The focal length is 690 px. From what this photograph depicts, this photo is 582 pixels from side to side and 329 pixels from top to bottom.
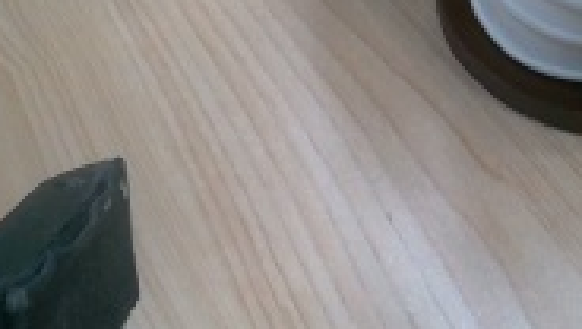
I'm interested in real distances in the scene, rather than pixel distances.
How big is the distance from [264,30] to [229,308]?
0.10 m

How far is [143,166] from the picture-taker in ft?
0.73

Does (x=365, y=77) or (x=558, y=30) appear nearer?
(x=558, y=30)

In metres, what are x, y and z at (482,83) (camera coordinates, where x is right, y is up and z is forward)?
(0.060, 0.025, 0.214)

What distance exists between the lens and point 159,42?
0.804 ft

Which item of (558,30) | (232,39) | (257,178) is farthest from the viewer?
(232,39)

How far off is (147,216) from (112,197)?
123mm

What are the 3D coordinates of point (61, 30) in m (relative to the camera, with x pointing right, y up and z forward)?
(-0.083, 0.049, 0.255)

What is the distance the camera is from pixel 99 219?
0.280ft

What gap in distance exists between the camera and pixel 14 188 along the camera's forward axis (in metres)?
0.22

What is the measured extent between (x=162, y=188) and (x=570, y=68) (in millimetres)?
127

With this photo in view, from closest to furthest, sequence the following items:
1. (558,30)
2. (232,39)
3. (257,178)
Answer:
(558,30) → (257,178) → (232,39)

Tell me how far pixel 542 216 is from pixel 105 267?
14.1 centimetres

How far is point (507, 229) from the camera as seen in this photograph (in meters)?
0.19

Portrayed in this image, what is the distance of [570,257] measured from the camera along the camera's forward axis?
0.18 m

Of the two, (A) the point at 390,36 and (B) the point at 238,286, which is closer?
(B) the point at 238,286

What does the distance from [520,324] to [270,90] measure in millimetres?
107

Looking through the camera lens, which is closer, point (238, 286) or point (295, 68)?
point (238, 286)

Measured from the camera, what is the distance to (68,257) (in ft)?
0.25

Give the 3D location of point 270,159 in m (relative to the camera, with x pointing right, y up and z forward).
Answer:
(-0.006, 0.001, 0.215)

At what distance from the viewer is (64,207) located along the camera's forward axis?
0.275ft

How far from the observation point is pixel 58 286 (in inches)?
2.89
